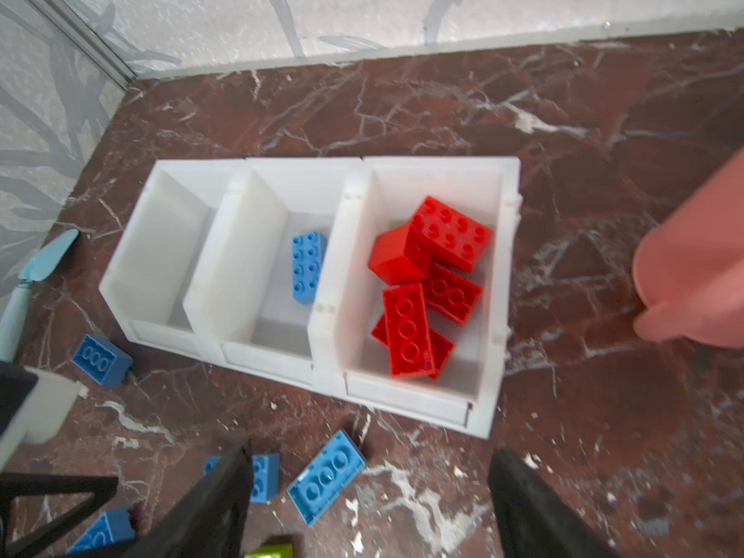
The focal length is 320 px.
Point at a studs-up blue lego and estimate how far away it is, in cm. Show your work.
Position in the image: (333, 469)
Endpoints: (298, 509), (354, 445)
Size in the image = √((354 − 298)² + (509 − 445)²) = 85 px
True size ≈ 6.6 cm
Distance from the camera = focal length × true size ÷ size in the image = 320 × 6.6 ÷ 85 = 24.8 cm
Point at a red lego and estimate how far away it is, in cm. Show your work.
Position in the image: (457, 237)
Endpoints: (412, 217), (481, 255)
Size in the image = √((481 − 412)² + (255 − 217)²) = 79 px
True size ≈ 6.2 cm
Distance from the camera = focal length × true size ÷ size in the image = 320 × 6.2 ÷ 79 = 25.1 cm
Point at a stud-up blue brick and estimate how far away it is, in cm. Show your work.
Position in the image: (100, 359)
Endpoints: (90, 376), (113, 345)
Size in the image = √((113 − 90)² + (376 − 345)²) = 39 px
True size ≈ 4.2 cm
Distance from the camera = focal length × true size ÷ size in the image = 320 × 4.2 ÷ 39 = 34.5 cm
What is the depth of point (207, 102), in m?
0.489
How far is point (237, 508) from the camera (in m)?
0.083
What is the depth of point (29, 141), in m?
0.520
